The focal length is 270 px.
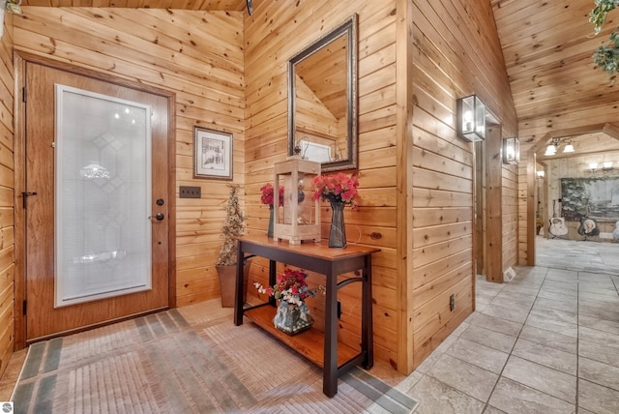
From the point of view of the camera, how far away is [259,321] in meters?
2.10

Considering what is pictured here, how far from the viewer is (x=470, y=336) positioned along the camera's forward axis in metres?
2.11

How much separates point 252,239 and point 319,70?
1.49 meters

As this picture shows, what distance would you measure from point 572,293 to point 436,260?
7.96 ft

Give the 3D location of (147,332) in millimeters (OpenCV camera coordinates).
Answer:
(-1308, 1012, 2150)

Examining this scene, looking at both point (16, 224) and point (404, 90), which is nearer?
point (404, 90)

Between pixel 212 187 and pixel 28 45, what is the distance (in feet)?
5.52

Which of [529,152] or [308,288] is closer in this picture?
[308,288]

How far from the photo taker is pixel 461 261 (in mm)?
2359

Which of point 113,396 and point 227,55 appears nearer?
point 113,396

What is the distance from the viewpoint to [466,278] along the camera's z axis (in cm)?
245

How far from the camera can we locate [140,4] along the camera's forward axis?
2.42 meters

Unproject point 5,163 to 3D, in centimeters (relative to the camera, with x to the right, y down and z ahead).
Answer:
(-198, -28, 173)

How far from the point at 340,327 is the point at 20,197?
8.09 feet

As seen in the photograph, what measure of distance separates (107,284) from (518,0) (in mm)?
5261

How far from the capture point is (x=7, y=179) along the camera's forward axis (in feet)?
5.78

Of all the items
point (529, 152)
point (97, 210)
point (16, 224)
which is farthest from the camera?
point (529, 152)

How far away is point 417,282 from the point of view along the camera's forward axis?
172 cm

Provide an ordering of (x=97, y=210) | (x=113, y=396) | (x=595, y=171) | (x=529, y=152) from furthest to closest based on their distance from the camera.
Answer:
(x=595, y=171) → (x=529, y=152) → (x=97, y=210) → (x=113, y=396)

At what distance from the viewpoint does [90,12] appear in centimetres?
222

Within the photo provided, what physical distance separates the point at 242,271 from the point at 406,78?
1864mm

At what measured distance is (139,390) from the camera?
1490 mm

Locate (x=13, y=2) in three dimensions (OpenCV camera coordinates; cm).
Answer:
(-138, -95, 124)
